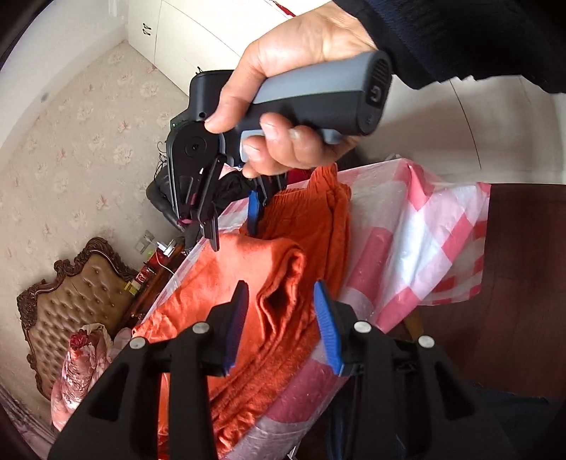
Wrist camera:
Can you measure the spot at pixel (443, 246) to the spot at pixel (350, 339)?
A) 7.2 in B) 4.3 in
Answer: A)
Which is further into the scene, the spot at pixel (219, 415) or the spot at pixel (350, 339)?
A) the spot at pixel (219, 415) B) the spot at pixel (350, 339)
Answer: A)
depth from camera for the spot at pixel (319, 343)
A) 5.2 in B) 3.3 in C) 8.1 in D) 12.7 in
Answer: A)
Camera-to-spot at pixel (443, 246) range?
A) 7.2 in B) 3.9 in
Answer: A)
